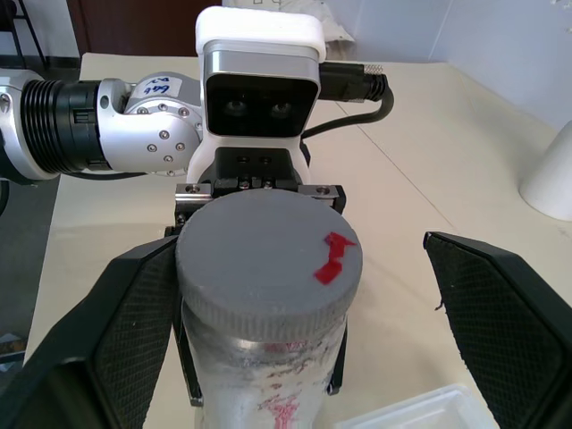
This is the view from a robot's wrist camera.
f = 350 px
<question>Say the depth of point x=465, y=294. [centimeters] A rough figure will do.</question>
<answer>8</answer>
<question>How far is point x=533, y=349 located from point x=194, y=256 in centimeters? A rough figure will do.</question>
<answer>7</answer>
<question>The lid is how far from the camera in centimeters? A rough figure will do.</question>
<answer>8</answer>
